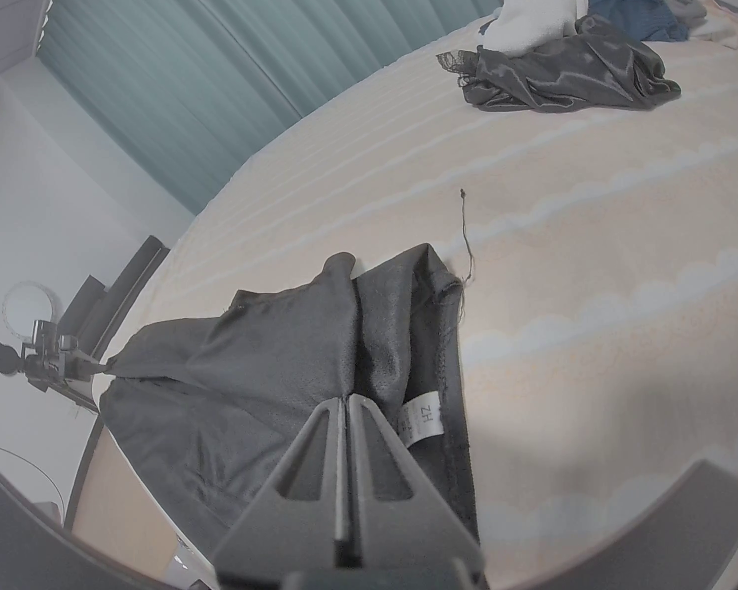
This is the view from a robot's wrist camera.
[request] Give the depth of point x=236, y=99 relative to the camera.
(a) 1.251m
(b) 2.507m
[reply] (a) 1.251m
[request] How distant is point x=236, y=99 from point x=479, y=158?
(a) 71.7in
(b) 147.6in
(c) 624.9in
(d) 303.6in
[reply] (a) 71.7in
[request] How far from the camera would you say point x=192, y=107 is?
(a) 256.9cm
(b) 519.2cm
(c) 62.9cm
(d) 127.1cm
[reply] (d) 127.1cm
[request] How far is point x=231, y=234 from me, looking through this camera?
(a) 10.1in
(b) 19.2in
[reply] (b) 19.2in
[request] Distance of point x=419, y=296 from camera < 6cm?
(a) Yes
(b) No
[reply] (b) No
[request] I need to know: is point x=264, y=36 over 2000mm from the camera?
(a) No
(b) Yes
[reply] (a) No
